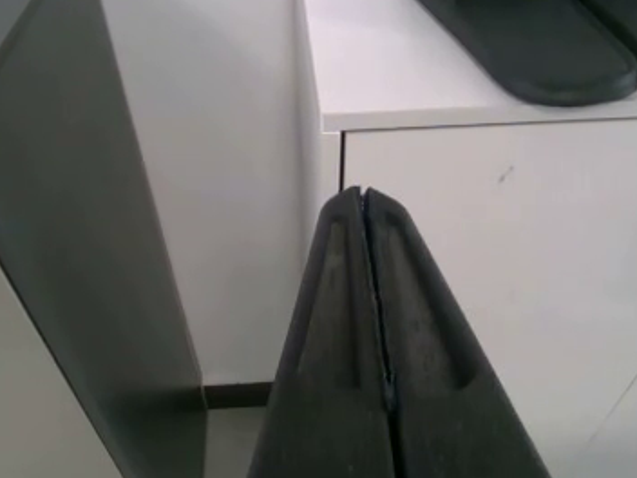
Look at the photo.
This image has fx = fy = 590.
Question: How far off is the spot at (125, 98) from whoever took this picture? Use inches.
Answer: 20 inches

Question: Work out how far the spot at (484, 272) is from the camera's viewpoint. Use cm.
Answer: 32 centimetres

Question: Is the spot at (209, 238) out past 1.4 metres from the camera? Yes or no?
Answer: No

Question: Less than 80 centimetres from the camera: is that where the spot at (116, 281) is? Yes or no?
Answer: Yes

